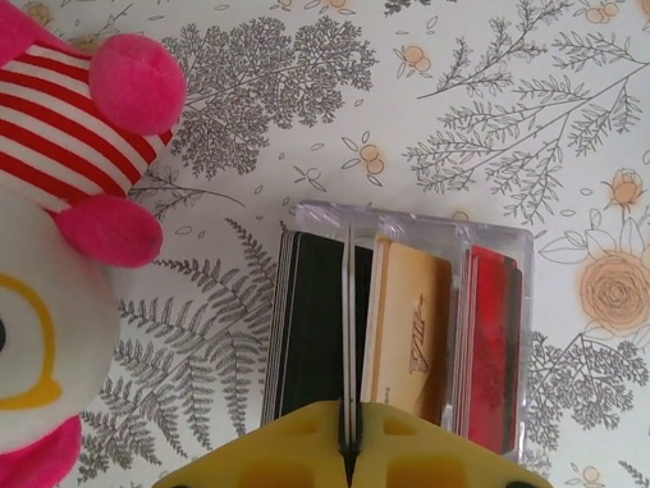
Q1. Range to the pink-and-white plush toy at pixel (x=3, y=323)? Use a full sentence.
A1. The estimated depth of the pink-and-white plush toy at pixel (x=3, y=323) from the camera is 181 millimeters.

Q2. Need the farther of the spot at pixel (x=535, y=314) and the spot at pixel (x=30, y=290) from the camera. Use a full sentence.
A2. Comparing the spot at pixel (x=30, y=290) and the spot at pixel (x=535, y=314), the more distant object is the spot at pixel (x=535, y=314).

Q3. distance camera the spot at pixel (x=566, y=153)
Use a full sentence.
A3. The camera depth at the spot at pixel (x=566, y=153) is 262 millimeters.

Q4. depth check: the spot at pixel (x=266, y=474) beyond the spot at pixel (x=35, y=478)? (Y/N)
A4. N

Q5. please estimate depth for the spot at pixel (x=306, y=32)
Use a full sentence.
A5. Seen from the camera, the spot at pixel (x=306, y=32) lies at a depth of 275 millimeters.

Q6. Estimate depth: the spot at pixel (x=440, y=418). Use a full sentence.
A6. The camera is separated from the spot at pixel (x=440, y=418) by 214 millimeters.

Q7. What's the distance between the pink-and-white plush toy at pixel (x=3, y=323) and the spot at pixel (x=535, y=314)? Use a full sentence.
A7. The 3D distance between the pink-and-white plush toy at pixel (x=3, y=323) and the spot at pixel (x=535, y=314) comes to 233 millimeters.

